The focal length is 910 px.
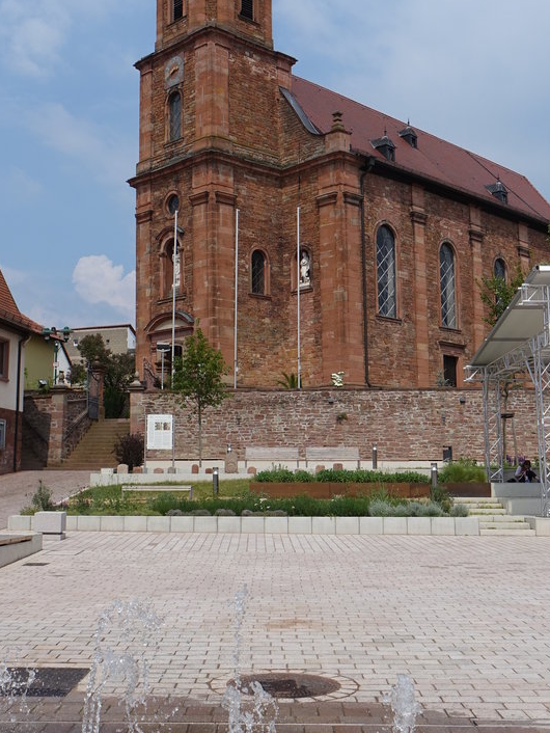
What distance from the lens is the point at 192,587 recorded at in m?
10.8

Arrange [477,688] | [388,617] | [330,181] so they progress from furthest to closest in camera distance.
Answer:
[330,181] > [388,617] > [477,688]

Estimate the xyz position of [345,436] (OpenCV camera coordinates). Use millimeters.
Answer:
(2486, 2481, 32669)

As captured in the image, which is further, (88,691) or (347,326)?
(347,326)

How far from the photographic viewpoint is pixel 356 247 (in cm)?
3816

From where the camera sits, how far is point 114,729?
17.0ft

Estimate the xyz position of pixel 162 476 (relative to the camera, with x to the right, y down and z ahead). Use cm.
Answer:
(-344, 333, 2776)

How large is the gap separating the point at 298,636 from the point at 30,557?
289 inches

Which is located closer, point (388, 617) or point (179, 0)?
point (388, 617)

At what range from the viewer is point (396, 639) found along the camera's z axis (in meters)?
7.78

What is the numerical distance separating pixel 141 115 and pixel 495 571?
111 ft

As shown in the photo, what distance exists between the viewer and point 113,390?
47749mm

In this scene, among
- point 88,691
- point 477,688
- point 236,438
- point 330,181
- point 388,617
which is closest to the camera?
point 88,691

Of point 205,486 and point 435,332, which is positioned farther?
point 435,332

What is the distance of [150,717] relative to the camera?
538cm

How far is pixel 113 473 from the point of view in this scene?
87.6 ft

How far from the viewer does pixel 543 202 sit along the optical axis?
59.8 m

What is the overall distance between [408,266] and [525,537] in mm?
24955

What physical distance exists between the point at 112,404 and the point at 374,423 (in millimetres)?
17022

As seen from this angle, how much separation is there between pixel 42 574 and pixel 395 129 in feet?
137

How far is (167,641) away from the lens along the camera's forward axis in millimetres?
7612

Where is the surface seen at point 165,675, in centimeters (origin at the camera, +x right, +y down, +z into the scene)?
(-77, 217, 646)

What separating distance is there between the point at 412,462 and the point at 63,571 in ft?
70.7
